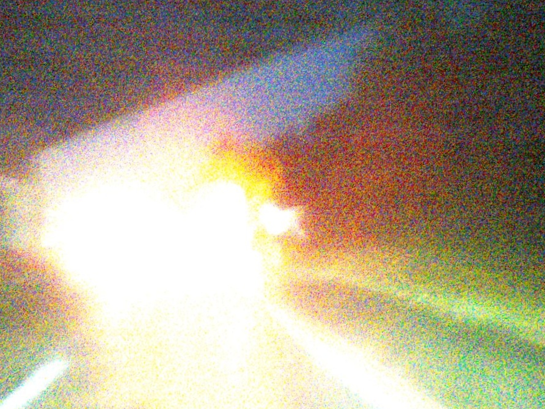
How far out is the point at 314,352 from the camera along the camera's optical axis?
13.2 metres

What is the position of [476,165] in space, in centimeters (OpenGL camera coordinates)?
(664, 120, -3256)

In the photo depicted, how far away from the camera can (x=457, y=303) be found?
63.0ft

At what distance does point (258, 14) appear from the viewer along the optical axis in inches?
883

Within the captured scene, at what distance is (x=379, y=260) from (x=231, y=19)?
13262 mm

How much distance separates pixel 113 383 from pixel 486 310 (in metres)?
9.37

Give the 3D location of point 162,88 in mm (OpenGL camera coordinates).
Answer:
(-3213, 3202, -28658)

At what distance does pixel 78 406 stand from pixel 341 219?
47.0 metres

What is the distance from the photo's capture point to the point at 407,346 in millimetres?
12561

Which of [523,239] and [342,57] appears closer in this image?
[523,239]

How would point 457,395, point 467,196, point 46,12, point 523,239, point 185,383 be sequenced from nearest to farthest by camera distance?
point 457,395, point 185,383, point 46,12, point 523,239, point 467,196

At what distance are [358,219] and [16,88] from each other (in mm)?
27724

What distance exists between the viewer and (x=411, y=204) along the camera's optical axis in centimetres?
3936

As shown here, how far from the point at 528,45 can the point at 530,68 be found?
2734 mm

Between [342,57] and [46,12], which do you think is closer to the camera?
[46,12]

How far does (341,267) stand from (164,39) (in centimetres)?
1509

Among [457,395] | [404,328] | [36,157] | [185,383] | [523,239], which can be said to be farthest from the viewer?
[36,157]

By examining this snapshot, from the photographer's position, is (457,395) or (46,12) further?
(46,12)

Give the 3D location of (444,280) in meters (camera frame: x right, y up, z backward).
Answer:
(4.42, -1.87, -25.60)

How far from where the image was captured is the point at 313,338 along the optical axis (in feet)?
48.8

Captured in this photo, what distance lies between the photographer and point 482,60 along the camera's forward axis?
2754cm

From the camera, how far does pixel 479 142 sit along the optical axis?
1339 inches

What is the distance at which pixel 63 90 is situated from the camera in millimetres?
30822
